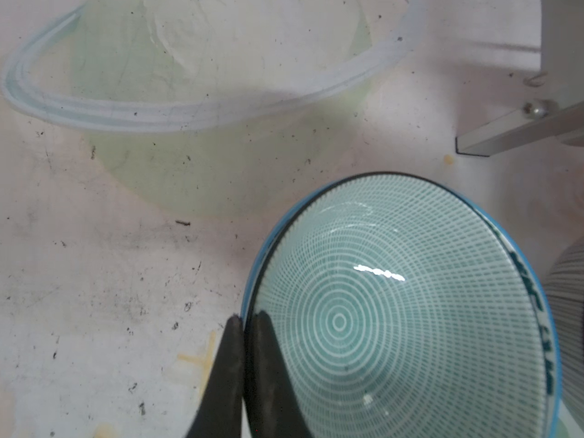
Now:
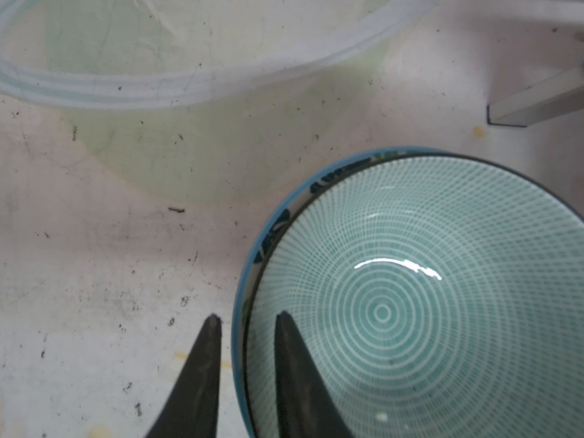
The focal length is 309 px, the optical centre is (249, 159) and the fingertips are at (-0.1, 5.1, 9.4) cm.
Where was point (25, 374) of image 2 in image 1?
[37, 374]
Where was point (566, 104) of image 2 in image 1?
[516, 138]
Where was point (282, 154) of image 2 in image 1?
[278, 175]
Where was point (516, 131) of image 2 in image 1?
[480, 160]
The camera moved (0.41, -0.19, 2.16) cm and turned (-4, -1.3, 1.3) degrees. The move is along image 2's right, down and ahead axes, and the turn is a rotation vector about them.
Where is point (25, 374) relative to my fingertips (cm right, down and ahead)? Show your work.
Match in image 1: (37, 374)
Lens distortion: small
Without the rotation = (37, 374) rotated by (4, 1.3, -1.3) degrees = (61, 345)
Shift in x = 61 - 25 = 36 px
Pixels from centre = 61 - 249 = -188 px
Depth = (focal length * move right - pixels from centre * move ahead) / shift = (309 * 0.41 - (-188) * 2.16) / 36 = (126.69 - (-406.08)) / 36 = 532.77 / 36 = 14.8 cm
Right of the camera ≈ -10.7 cm
Down from the camera ≈ 9.7 cm
Offset = (right, down, depth) - fingertips = (-10.7, 9.7, 14.8) - (-0.1, 5.1, 9.4) = (-10.6, 4.6, 5.4) cm
Between the fingers? no
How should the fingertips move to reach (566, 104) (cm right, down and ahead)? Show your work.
Match in image 1: (516, 138)
Lens distortion: small
Without the rotation = (516, 138) rotated by (4, 1.3, -1.3) degrees = (530, 109)
Shift in x = 530 - 566 = -36 px
Pixels from centre = 530 - 249 = 281 px
Depth = (focal length * move right - pixels from centre * move ahead) / shift = (309 * 0.41 - 281 * 2.16) / (-36) = (126.69 - 606.96) / (-36) = -480.27 / (-36) = 13.3 cm
Right of the camera ≈ 13.7 cm
Down from the camera ≈ -2.2 cm
Offset = (right, down, depth) - fingertips = (13.7, -2.2, 13.3) - (-0.1, 5.1, 9.4) = (13.8, -7.3, 3.9) cm
Between the fingers? no
